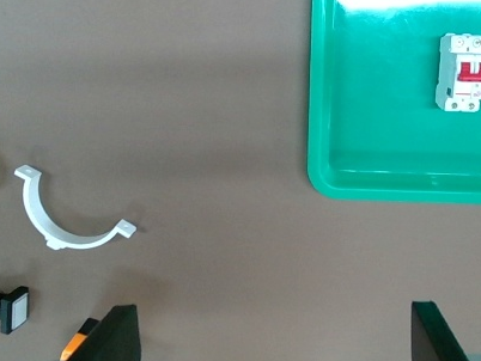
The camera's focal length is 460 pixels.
required lateral move for the breaker at 466,66: right
the breaker at 466,66 vertical displacement from gripper boresight, wrist camera (inches; positive means down): -4.0
remaining fingertip advance to the breaker at 466,66 (inches): 11.8
